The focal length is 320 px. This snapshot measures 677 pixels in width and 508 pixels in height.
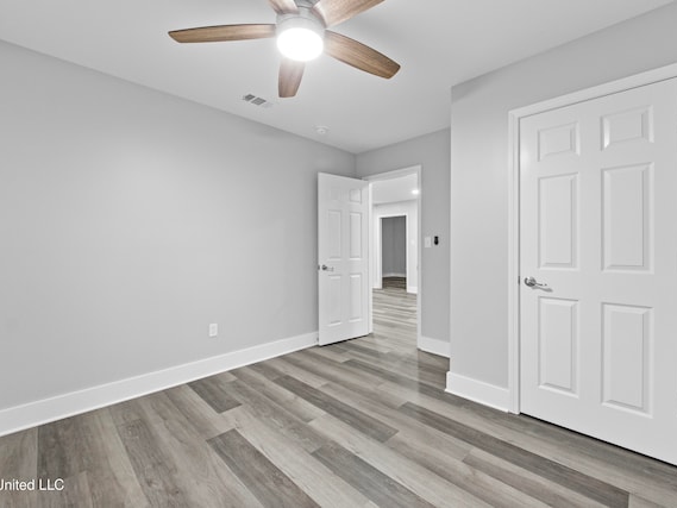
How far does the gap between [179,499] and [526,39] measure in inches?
128

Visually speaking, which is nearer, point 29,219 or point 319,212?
point 29,219

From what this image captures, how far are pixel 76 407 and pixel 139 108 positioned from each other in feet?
7.65

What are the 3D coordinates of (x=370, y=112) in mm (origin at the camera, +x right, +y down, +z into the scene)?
(316, -1395, 3139)

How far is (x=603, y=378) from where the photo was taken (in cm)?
194

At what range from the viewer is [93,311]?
2.40 metres

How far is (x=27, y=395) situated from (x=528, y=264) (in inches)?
139

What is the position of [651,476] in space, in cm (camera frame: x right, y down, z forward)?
(161, 115, 163)

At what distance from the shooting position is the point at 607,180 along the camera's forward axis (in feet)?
6.26

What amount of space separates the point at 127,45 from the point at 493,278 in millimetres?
3016

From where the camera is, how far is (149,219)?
2.67 meters

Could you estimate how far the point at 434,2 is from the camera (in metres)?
1.74

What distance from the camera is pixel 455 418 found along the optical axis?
2.23 meters

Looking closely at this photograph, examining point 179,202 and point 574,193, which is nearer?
point 574,193

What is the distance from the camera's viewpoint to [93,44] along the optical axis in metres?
2.10

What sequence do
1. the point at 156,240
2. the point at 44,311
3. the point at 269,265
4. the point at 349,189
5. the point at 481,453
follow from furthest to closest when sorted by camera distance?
1. the point at 349,189
2. the point at 269,265
3. the point at 156,240
4. the point at 44,311
5. the point at 481,453

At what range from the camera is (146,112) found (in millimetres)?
2657

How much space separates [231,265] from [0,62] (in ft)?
6.81

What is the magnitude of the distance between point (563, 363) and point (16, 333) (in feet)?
11.8

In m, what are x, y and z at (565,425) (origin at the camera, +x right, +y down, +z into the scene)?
(1.48, 1.12, 2.07)

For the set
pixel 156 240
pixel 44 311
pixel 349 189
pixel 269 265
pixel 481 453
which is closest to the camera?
pixel 481 453

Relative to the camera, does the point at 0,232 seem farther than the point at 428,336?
No

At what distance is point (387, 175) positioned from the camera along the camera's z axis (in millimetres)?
4184
